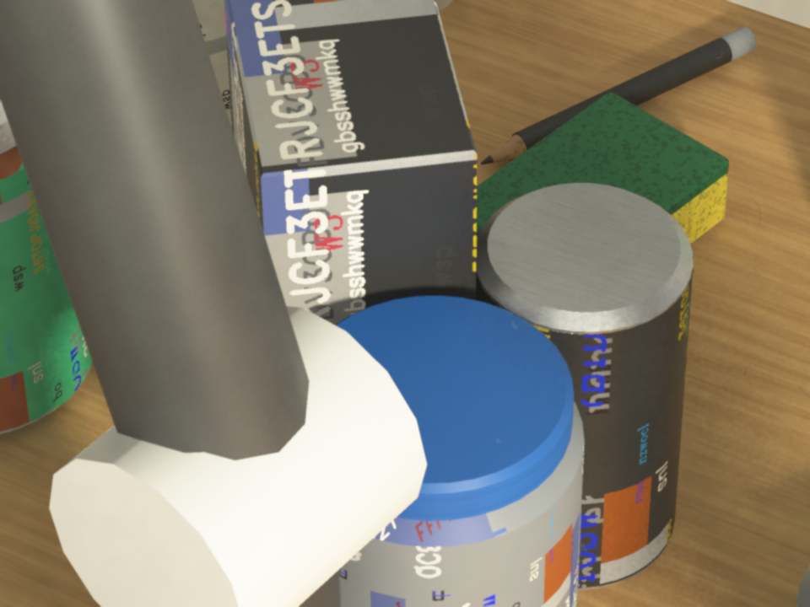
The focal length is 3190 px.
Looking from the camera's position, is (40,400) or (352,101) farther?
(40,400)

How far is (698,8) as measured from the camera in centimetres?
123.8

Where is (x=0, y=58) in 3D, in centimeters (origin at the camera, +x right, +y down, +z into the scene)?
(-9.4, -5.7, 74.2)

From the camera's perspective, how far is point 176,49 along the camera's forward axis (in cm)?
74.6

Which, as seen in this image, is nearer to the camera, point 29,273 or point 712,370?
point 29,273

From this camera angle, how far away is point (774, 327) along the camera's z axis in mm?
1107

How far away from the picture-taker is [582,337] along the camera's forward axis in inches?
36.93

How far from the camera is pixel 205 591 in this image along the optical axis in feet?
2.611

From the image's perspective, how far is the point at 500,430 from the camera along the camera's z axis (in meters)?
0.895

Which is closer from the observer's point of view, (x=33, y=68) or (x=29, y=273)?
(x=33, y=68)

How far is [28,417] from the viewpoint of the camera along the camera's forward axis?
1066mm

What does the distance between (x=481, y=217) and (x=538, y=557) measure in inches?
8.73

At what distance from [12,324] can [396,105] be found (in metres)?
0.177

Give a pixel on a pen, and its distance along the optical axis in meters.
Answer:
(639, 88), 1.189 meters

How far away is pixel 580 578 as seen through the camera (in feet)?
3.315

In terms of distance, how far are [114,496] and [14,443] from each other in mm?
276

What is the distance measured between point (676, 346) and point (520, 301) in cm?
5.4

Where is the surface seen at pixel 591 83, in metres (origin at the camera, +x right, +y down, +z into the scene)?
(0.070, -0.083, 1.205)
